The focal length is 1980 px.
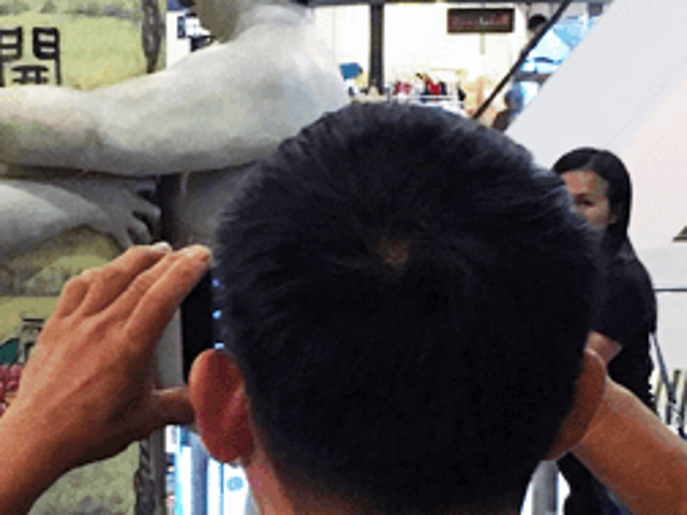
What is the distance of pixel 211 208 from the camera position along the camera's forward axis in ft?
11.2

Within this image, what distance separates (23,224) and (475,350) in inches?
83.2

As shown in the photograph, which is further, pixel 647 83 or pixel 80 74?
pixel 647 83

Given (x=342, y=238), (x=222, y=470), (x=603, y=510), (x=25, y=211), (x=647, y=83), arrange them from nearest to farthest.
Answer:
(x=342, y=238), (x=25, y=211), (x=603, y=510), (x=222, y=470), (x=647, y=83)

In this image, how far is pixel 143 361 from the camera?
1.20 metres

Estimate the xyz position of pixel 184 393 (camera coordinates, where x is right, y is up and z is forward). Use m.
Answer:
(-0.10, -0.09, 1.25)

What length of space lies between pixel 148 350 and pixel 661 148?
25.2 feet

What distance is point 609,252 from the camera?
3.68m

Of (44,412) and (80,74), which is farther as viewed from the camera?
(80,74)

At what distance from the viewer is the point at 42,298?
10.6 ft

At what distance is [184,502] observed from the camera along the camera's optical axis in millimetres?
5637

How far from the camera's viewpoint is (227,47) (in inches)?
131

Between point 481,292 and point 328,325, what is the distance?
87mm

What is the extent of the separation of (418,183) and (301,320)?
0.34 ft

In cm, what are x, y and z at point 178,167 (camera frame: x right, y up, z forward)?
(-27, 15, 324)

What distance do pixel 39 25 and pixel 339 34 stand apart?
17.3 m

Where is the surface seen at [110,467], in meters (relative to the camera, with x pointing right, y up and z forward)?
(-0.39, -0.35, 3.28)

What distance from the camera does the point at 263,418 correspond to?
3.81 ft

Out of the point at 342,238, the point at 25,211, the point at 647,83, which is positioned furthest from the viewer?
the point at 647,83

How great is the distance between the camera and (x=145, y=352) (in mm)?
1202

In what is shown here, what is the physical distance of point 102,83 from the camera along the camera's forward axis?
10.6 ft

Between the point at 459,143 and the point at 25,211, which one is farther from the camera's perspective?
the point at 25,211

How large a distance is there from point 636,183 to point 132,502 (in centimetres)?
587
